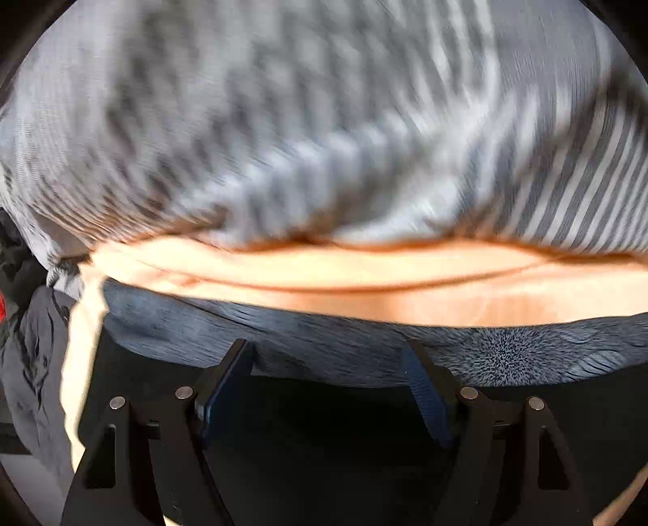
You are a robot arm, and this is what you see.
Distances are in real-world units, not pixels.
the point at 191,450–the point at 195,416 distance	2.0cm
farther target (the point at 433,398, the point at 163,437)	The point at 433,398
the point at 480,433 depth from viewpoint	5.6cm
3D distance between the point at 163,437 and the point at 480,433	9.9cm
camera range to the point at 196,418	6.9cm
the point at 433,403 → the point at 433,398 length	0.2cm
